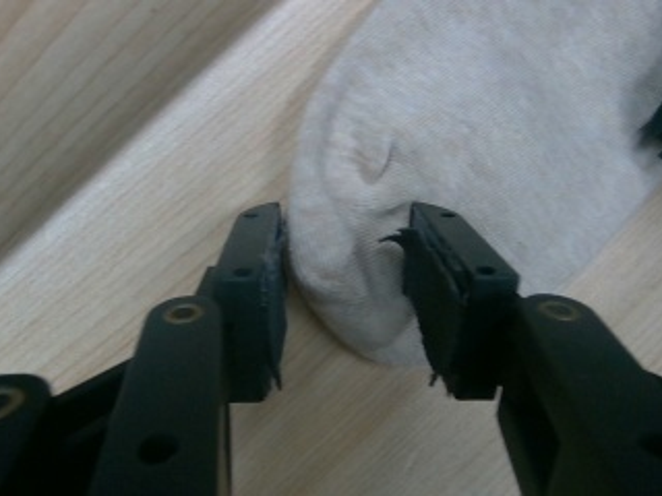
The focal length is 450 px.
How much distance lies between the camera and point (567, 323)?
0.068 meters

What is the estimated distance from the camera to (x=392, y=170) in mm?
96

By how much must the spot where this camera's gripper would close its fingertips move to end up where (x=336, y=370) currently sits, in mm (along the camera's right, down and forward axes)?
(0, 35, 4)

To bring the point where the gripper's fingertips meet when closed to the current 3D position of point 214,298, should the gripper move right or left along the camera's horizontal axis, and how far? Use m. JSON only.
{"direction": "left", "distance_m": 0.020}

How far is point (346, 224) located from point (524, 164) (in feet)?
0.139

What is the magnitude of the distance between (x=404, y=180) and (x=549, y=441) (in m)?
0.055

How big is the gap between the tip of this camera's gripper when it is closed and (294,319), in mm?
24

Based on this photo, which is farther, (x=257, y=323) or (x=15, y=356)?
(x=15, y=356)

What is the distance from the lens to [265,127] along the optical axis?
0.349ft

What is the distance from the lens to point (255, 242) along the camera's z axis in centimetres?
8.2

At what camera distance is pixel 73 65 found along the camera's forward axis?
0.325ft

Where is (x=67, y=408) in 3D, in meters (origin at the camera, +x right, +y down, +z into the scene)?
(-0.037, 0.022, 0.061)

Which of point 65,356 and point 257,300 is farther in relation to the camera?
point 65,356

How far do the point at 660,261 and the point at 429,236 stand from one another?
7.9 cm

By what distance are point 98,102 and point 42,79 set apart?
0.013m

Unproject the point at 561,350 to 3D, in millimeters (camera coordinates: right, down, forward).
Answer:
(31, 14, 62)

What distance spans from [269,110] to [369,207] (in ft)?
0.114

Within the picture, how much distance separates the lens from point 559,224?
0.342ft

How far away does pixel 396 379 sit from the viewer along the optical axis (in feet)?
0.374

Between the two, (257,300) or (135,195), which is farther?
(135,195)

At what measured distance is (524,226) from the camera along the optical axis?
10.3 centimetres

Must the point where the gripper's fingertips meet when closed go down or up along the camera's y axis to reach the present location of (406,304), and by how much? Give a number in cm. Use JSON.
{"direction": "down", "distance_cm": 1.7}

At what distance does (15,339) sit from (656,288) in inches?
6.41

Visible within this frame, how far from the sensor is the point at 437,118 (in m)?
0.097

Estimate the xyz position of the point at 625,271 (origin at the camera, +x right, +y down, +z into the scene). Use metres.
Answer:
(0.079, 0.006, 0.122)
